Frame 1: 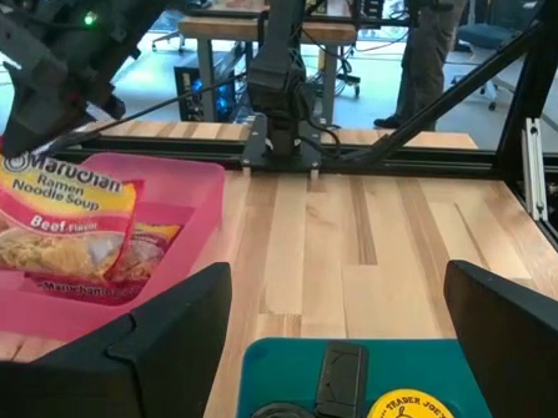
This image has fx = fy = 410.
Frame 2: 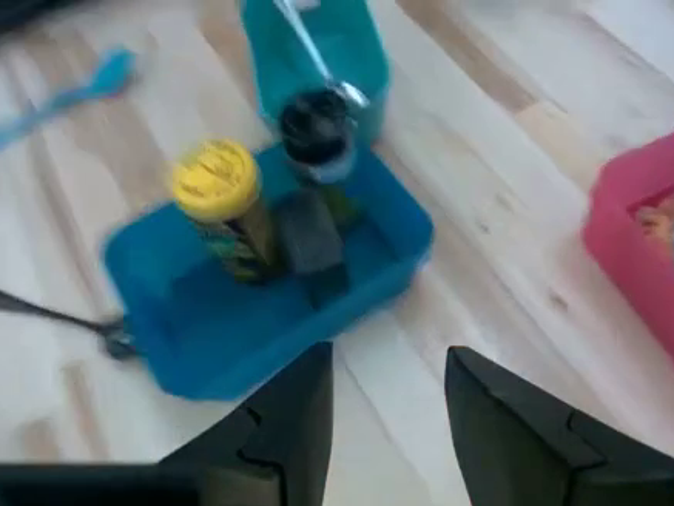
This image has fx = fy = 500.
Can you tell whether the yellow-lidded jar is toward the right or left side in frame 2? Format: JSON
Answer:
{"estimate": "left"}
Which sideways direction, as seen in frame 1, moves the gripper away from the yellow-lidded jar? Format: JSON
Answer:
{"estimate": "left"}
